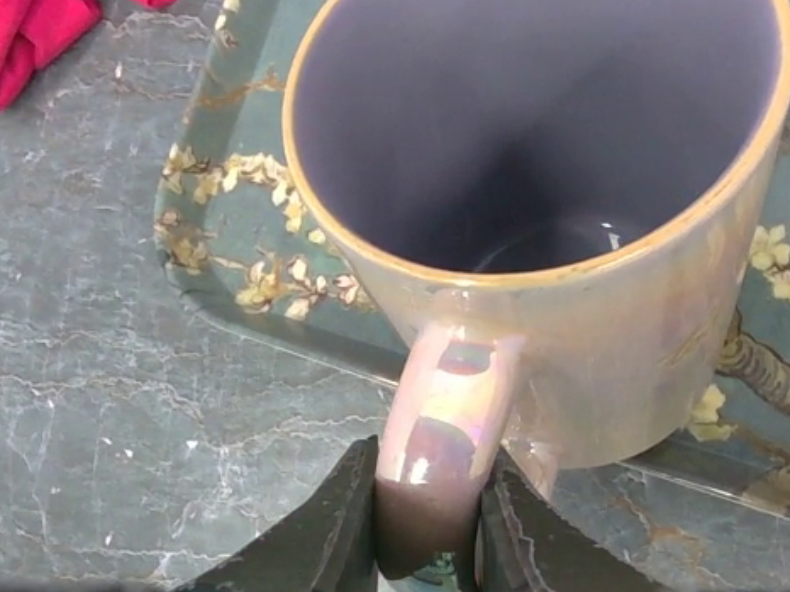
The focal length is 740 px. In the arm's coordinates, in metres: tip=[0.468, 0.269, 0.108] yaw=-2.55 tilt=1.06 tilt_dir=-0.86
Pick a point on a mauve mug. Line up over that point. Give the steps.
Mauve mug: at (536, 104)
Going straight down, the gripper lands at: (427, 452)
Gap right in the picture ≈ 0.023 m
Gap up in the picture ≈ 0.082 m
Picture right, in the arm's axes = (cos(yaw), sin(yaw)) = (cos(-2.55), sin(-2.55)) = (-0.830, -0.558)
Picture up, in the arm's axes = (-sin(yaw), cos(yaw)) = (0.558, -0.830)
Move = gap right × picture right + gap up × picture up = 0.023 × (-0.830, -0.558) + 0.082 × (0.558, -0.830) = (0.027, -0.081) m
Goal = tip + move = (0.468, 0.269) + (0.027, -0.081) = (0.495, 0.188) m
Length of the move = √(0.027² + (-0.081)²) = 0.085 m
Lined up already (within 0.02 m)? 0.085 ≥ 0.02, so no
